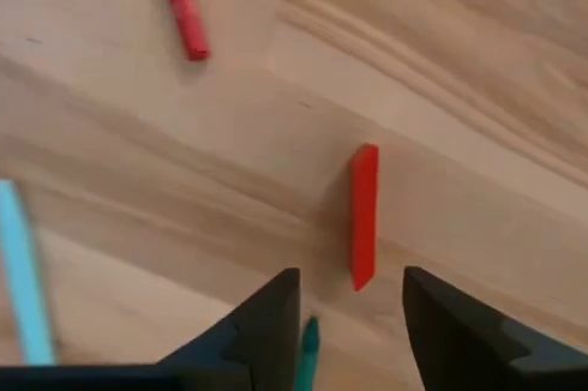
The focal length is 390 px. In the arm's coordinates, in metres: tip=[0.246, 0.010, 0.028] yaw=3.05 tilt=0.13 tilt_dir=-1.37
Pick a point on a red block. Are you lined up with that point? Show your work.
Red block: pixel (365, 216)
Where the gripper would land: (351, 243)
Offset right in the picture ≈ 0.005 m
Offset up in the picture ≈ 0.010 m
Picture right, in the arm's axes = (cos(yaw), sin(yaw)) = (cos(3.05), sin(3.05)) = (-0.996, 0.091)
Picture up, in the arm's axes = (-sin(yaw), cos(yaw)) = (-0.091, -0.996)
Move = offset right × picture right + offset up × picture up = 0.005 × (-0.996, 0.091) + 0.010 × (-0.091, -0.996) = (-0.006, -0.010) m
Goal = tip + move = (0.246, 0.010) + (-0.006, -0.010) = (0.240, 0.000) m
Distance to move = √((-0.006)² + (-0.010)²) = 0.012 m
Lined up (within 0.02 m)? 0.012 < 0.02, so yes
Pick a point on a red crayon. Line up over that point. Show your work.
Red crayon: pixel (189, 29)
Where the gripper would land: (351, 243)
Offset right in the picture ≈ -0.056 m
Offset up in the picture ≈ 0.074 m
Picture right, in the arm's axes = (cos(yaw), sin(yaw)) = (cos(3.05), sin(3.05)) = (-0.996, 0.091)
Picture up, in the arm's axes = (-sin(yaw), cos(yaw)) = (-0.091, -0.996)
Move = offset right × picture right + offset up × picture up = -0.056 × (-0.996, 0.091) + 0.074 × (-0.091, -0.996) = (0.049, -0.079) m
Goal = tip + move = (0.246, 0.010) + (0.049, -0.079) = (0.295, -0.069) m
Distance to move = √(0.049² + (-0.079)²) = 0.093 m
Lined up to begin with (within 0.02 m)? 0.093 ≥ 0.02, so no
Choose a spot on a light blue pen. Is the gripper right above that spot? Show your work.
Light blue pen: pixel (21, 276)
Where the gripper would land: (351, 243)
Offset right in the picture ≈ -0.125 m
Offset up in the picture ≈ -0.014 m
Picture right, in the arm's axes = (cos(yaw), sin(yaw)) = (cos(3.05), sin(3.05)) = (-0.996, 0.091)
Picture up, in the arm's axes = (-sin(yaw), cos(yaw)) = (-0.091, -0.996)
Move = offset right × picture right + offset up × picture up = -0.125 × (-0.996, 0.091) + (-0.014) × (-0.091, -0.996) = (0.126, 0.003) m
Goal = tip + move = (0.246, 0.010) + (0.126, 0.003) = (0.372, 0.013) m
Distance to move = √(0.126² + 0.003²) = 0.126 m
Lined up (within 0.02 m)? 0.126 ≥ 0.02, so no
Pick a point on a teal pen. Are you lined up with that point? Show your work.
Teal pen: pixel (306, 360)
Where the gripper would land: (351, 243)
Offset right in the picture ≈ -0.016 m
Offset up in the picture ≈ -0.051 m
Picture right, in the arm's axes = (cos(yaw), sin(yaw)) = (cos(3.05), sin(3.05)) = (-0.996, 0.091)
Picture up, in the arm's axes = (-sin(yaw), cos(yaw)) = (-0.091, -0.996)
Move = offset right × picture right + offset up × picture up = -0.016 × (-0.996, 0.091) + (-0.051) × (-0.091, -0.996) = (0.021, 0.049) m
Goal = tip + move = (0.246, 0.010) + (0.021, 0.049) = (0.267, 0.059) m
Distance to move = √(0.021² + 0.049²) = 0.053 m
Lined up (within 0.02 m)? 0.053 ≥ 0.02, so no
